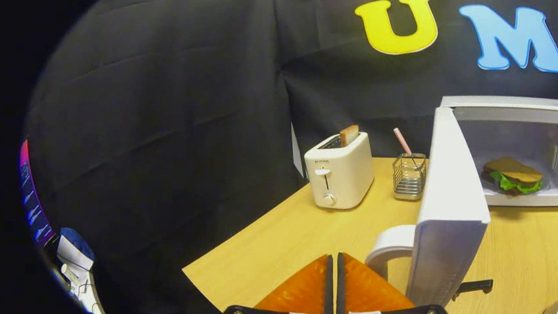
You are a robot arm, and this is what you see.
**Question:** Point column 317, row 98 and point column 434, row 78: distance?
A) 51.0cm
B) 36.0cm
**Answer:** A) 51.0cm

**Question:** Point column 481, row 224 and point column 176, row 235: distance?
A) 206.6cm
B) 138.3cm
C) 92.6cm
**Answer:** C) 92.6cm

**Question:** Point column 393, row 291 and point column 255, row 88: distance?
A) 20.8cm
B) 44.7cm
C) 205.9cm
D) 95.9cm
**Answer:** D) 95.9cm

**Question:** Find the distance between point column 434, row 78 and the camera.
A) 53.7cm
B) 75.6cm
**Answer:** A) 53.7cm

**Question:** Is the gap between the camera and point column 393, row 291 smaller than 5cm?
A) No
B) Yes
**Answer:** A) No

